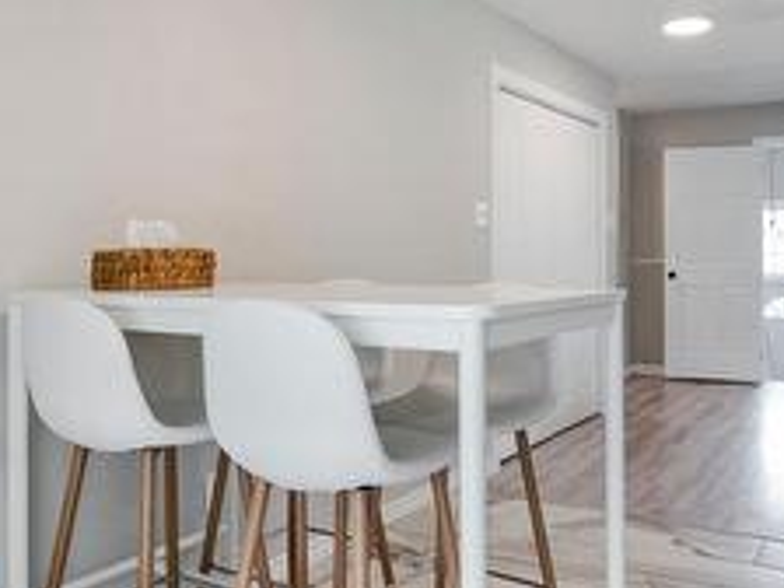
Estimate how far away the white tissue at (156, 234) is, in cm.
200.8
